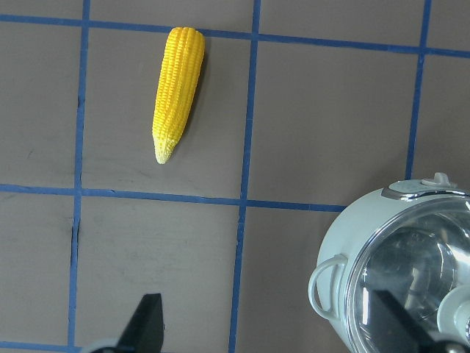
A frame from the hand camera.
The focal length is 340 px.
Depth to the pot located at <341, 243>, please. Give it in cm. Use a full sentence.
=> The pot located at <341, 243> appears at a camera distance of 41.1 cm.
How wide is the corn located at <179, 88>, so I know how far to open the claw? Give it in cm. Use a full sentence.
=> Side to side, the width of the corn located at <179, 88> is about 5.0 cm.
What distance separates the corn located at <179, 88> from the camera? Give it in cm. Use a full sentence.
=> The z-distance from the camera to the corn located at <179, 88> is 44.6 cm.
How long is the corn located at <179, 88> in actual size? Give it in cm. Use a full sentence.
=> At full length, the corn located at <179, 88> measures close to 18.5 cm.
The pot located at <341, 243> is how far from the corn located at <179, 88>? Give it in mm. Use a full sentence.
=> The 3D distance between the corn located at <179, 88> and the pot located at <341, 243> comes to 283 mm.
